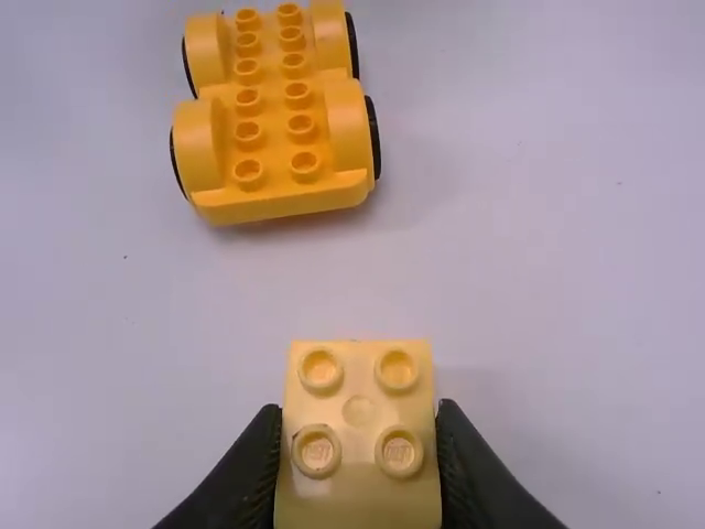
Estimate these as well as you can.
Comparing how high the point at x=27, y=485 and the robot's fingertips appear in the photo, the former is lower.
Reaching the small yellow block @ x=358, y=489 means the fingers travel 0.0 cm right, 0.1 cm down and 1.5 cm back.
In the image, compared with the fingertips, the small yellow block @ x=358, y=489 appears lower.
